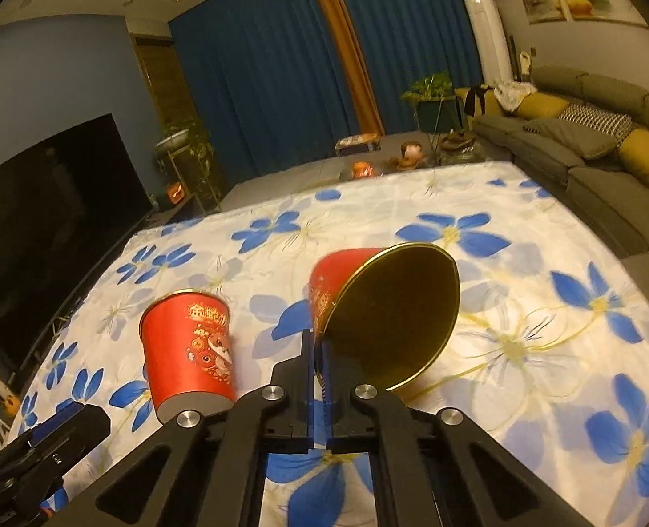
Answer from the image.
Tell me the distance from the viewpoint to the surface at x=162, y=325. 15.4 cm
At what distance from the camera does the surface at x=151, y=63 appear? 180.6 cm
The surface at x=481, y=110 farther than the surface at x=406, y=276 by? 169.7 cm
